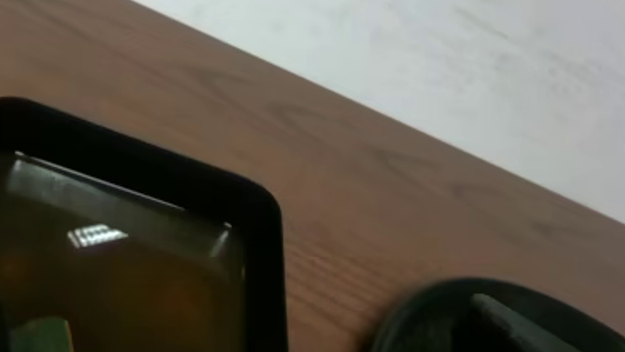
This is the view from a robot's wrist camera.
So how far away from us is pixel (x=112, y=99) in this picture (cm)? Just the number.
40.9
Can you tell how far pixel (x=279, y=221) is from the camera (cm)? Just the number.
33.1
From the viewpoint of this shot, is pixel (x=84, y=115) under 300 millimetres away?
no
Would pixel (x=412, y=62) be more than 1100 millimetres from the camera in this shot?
no
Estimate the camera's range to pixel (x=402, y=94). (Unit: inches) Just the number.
25.0
